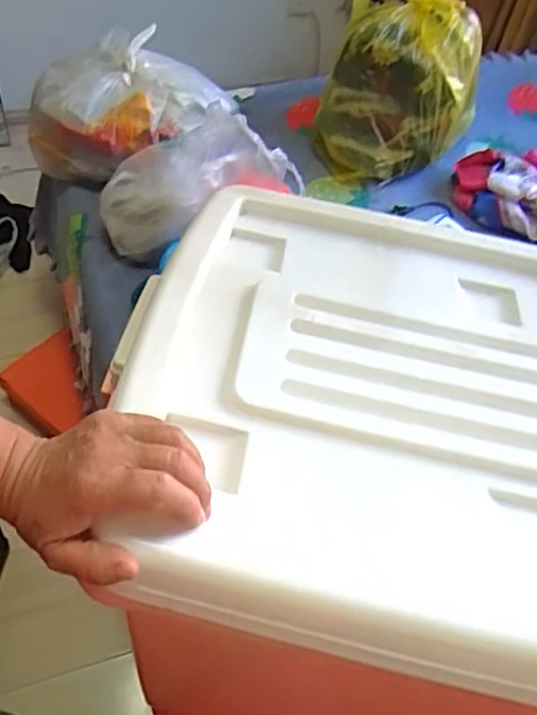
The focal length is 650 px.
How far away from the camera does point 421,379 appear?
21.11 inches

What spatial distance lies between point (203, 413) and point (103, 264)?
77.9 cm

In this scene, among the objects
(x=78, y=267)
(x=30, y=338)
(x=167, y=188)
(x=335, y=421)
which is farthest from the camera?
(x=30, y=338)

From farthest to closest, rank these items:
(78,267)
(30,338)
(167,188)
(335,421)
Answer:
(30,338) → (78,267) → (167,188) → (335,421)

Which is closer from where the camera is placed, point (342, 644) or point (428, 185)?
point (342, 644)

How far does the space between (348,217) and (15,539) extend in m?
1.006

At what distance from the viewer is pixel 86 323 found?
1253 millimetres

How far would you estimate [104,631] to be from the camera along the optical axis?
4.153 ft

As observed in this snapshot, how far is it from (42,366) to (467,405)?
1159 millimetres

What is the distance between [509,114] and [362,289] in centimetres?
122.8

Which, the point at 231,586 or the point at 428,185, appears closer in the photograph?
the point at 231,586

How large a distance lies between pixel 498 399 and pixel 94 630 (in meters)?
1.032

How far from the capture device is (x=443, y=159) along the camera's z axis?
1.504 metres

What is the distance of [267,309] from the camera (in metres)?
0.561

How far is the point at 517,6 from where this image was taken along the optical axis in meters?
2.281

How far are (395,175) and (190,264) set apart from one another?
3.055ft

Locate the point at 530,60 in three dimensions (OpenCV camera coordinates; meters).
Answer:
(0.739, -0.843, 1.881)

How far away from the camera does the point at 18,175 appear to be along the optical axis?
201.7cm

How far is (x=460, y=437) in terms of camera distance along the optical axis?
50.2cm

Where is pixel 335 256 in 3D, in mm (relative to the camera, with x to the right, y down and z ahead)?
(65, -99, 639)

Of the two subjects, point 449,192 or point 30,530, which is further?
point 449,192

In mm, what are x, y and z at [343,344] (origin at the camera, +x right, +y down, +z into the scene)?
(62, -11, 544)

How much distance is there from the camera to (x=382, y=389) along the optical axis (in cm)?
51.9
